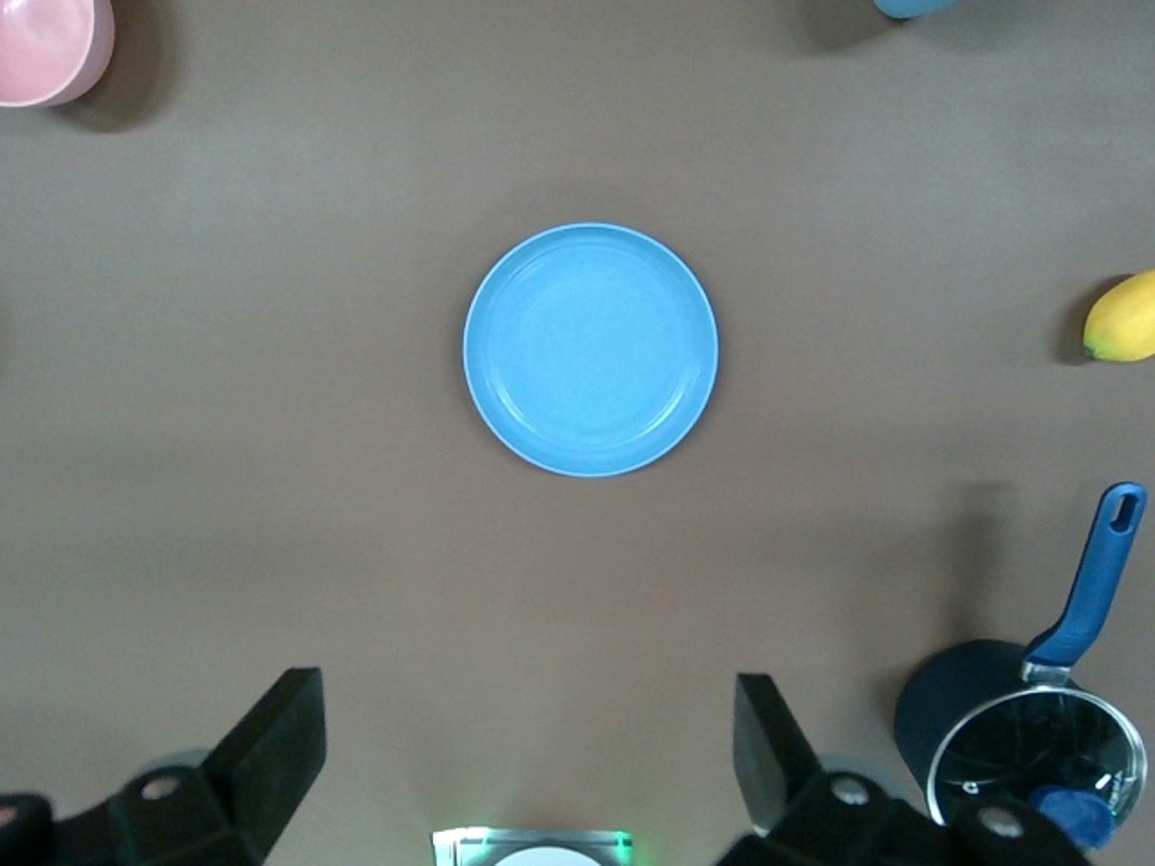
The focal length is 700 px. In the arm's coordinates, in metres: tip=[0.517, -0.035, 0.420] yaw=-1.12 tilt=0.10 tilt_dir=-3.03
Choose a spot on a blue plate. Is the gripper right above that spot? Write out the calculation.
Blue plate: at (591, 332)
Going straight down, the gripper lands at: (579, 404)
Gap right in the image ≈ 0.009 m
Gap up in the image ≈ 0.058 m
Image right, in the arm's axes = (cos(yaw), sin(yaw)) = (cos(-1.12), sin(-1.12)) = (0.436, -0.900)
Image up, in the arm's axes = (-sin(yaw), cos(yaw)) = (0.900, 0.436)
Move = gap right · image right + gap up · image up = 0.009 · (0.436, -0.900) + 0.058 · (0.900, 0.436) = (0.056, 0.017) m
Goal = tip + move = (0.517, -0.035) + (0.056, 0.017) = (0.573, -0.018) m
Distance to move = √(0.056² + 0.017²) = 0.059 m
Lined up (within 0.02 m)? 0.059 ≥ 0.02, so no
